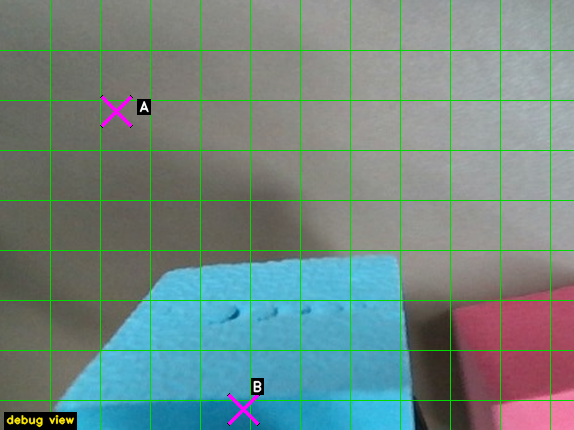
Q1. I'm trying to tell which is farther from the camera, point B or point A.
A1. point A

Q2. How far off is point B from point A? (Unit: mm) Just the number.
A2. 133

